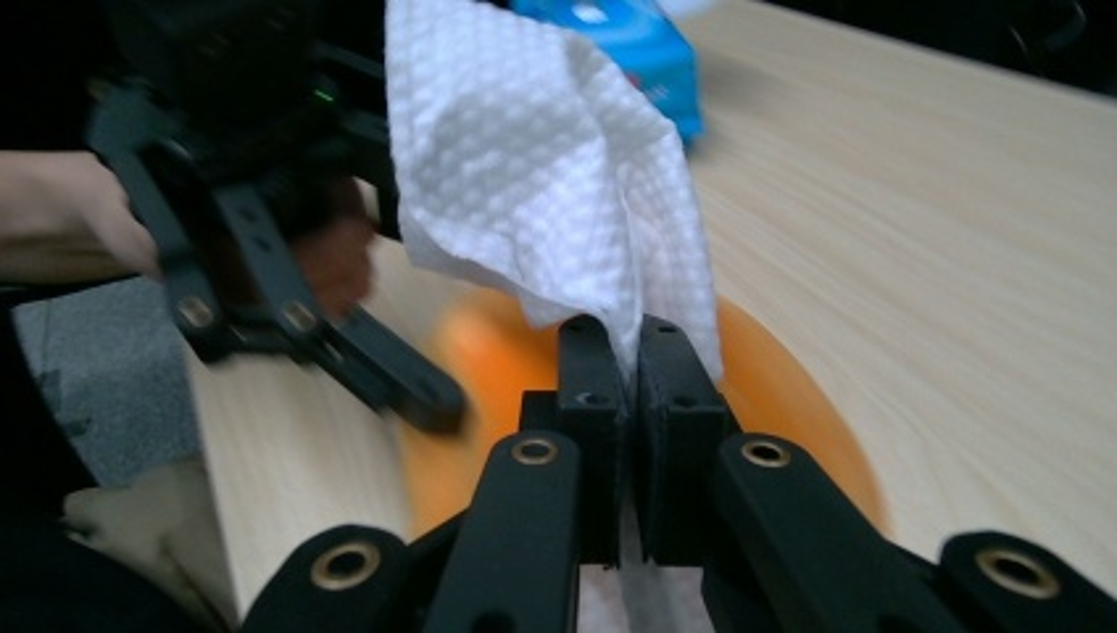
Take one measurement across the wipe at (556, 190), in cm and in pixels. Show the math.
Actual span ≈ 6.0 cm
Endpoints: (399, 208), (687, 176)
Span in pixels = √((687 − 399)² + (208 − 176)²) = 290 px
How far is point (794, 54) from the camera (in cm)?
49.8
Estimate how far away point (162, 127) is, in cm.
15.5
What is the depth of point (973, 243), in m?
0.308
